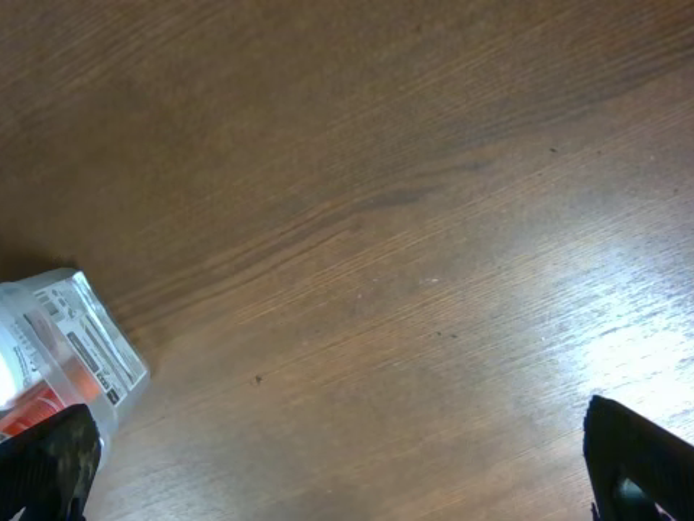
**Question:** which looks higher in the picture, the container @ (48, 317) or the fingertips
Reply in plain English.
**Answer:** In the picture, the container @ (48, 317) appears higher than the fingertips.

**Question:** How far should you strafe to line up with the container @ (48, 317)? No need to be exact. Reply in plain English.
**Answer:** The lateral move that lines the hand up with the container @ (48, 317) is 172 millimetres left.

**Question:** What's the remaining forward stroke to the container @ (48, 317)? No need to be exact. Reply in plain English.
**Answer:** Along the gripper's pointing direction, the container @ (48, 317) lies ahead of the fingertips by 176 millimetres.

